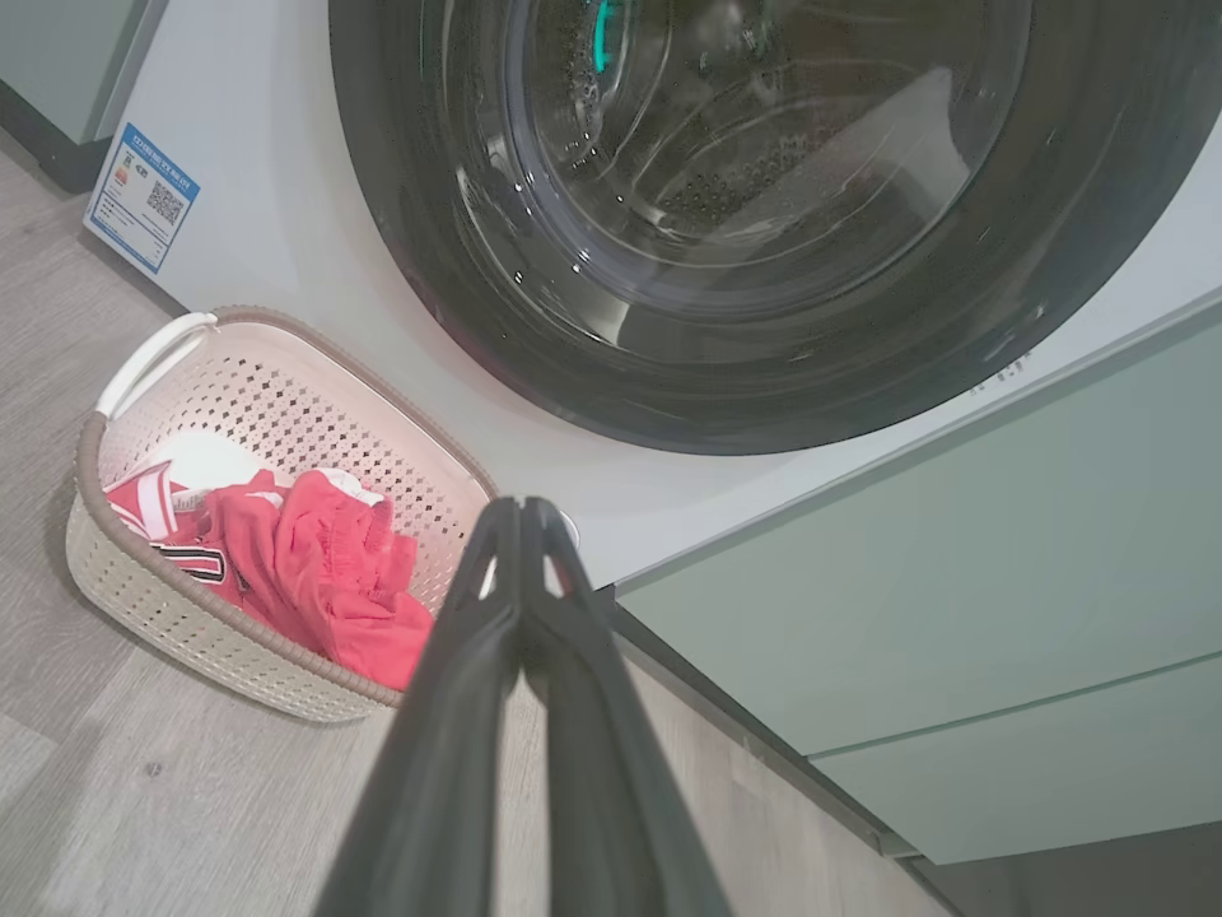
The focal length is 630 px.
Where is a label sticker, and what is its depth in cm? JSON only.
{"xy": [147, 192], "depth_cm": 51.4}
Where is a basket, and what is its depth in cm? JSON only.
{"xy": [237, 373], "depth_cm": 51.8}
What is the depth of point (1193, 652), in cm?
62.4
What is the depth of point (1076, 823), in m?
0.889
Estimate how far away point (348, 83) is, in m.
0.395
